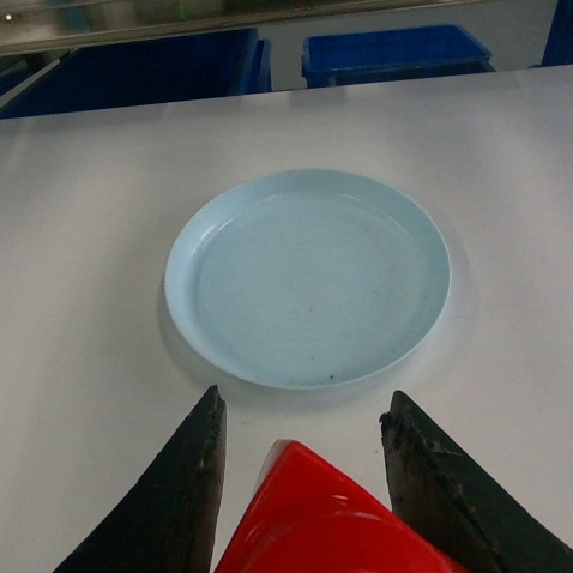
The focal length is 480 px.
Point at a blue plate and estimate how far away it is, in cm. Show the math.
Pixel: (308, 289)
Opposite edges: (164, 279), (450, 279)
Apparent size = 450 - 164 = 286 px
True size ≈ 18.7 cm
Distance from the camera = focal length · true size / apparent size = 480 · 18.7 / 286 = 31.4 cm
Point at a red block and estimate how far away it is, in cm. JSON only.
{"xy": [318, 519], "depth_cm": 6.7}
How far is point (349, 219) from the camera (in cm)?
36.2
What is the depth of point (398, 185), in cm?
38.7
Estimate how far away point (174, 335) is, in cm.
32.1
